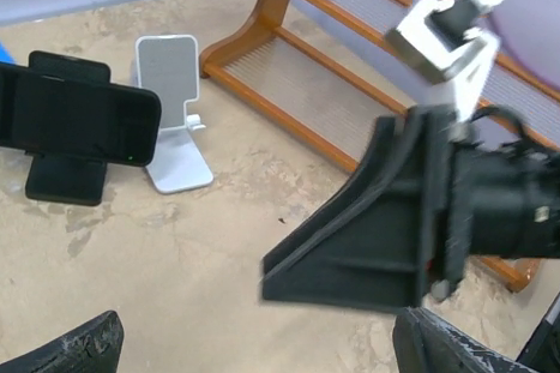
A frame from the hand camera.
**Question:** If this photo were rotated 90 degrees clockwise, would the phone end up nearer the top or bottom?
**Answer:** Top.

**Question:** If the camera turned away from the white stand at 166,67 by mistake, from which edge of the view would the white stand at 166,67 leave, left or right?
**Answer:** Left.

**Question:** Should a centred tool travel towards or away from the right side of the frame to grab the phone?
**Answer:** Away from.

